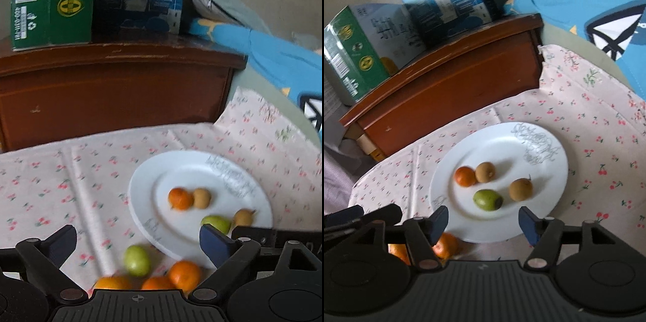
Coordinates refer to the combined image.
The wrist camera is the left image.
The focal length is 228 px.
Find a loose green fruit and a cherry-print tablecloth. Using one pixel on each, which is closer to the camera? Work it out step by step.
Loose green fruit: pixel (136, 261), depth ≈ 21.4 cm
Cherry-print tablecloth: pixel (16, 188), depth ≈ 29.5 cm
Compare the depths: 21.4 < 29.5
Closer: loose green fruit
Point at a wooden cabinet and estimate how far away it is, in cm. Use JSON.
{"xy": [107, 96], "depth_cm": 35.8}
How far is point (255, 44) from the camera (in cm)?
35.4
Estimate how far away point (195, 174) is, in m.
0.34
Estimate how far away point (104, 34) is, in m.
0.38
